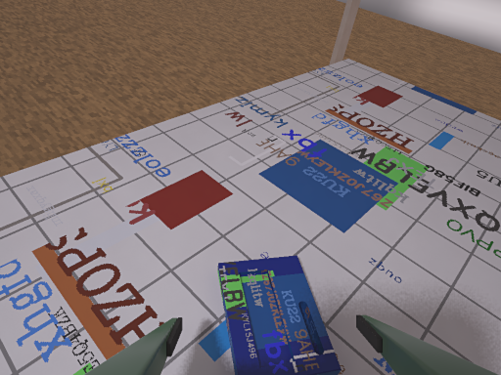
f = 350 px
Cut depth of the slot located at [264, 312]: 3 mm
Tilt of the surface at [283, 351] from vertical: 89°
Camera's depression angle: 40°
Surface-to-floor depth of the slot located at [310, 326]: 7 mm
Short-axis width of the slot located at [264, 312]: 18 mm
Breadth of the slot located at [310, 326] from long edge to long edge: 5 mm
